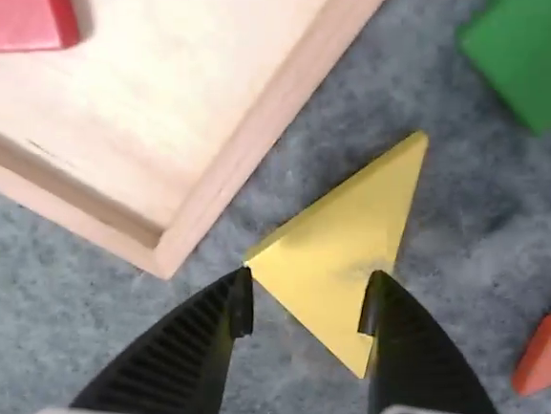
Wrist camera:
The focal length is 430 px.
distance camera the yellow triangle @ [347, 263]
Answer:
It's about 14.2 cm away.
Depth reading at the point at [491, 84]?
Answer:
It's roughly 11.8 cm from the lens.
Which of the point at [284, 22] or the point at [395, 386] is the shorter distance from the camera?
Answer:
The point at [395, 386] is closer to the camera.
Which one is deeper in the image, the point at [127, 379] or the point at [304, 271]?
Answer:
The point at [304, 271].
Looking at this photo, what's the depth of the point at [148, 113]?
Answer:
Around 12.6 cm.
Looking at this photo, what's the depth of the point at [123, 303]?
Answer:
The depth is 16.6 cm.
